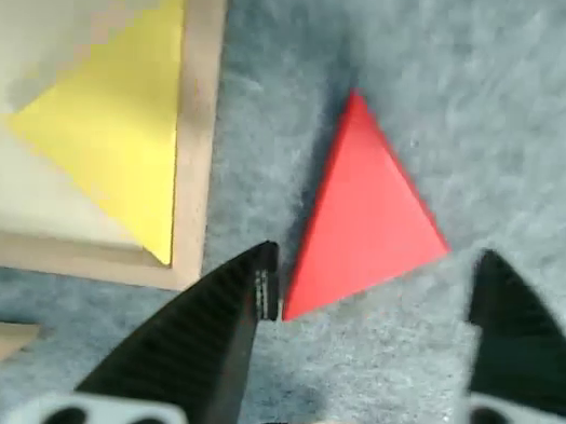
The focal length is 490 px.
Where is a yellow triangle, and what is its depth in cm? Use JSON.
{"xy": [102, 122], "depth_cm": 14.3}
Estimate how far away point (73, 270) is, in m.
0.172
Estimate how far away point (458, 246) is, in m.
0.174
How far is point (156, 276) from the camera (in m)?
0.173
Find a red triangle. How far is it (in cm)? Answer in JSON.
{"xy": [371, 232], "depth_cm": 16.4}
